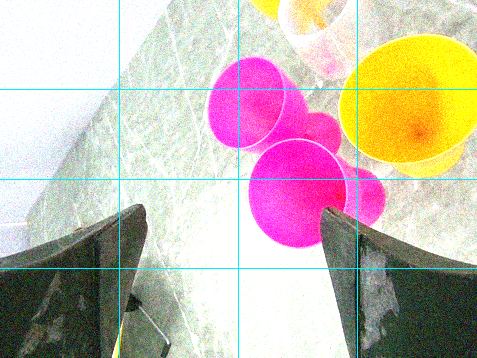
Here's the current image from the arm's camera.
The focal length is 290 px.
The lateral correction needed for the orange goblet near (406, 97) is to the right.
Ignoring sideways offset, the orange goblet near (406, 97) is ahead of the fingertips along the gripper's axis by 11.9 cm.
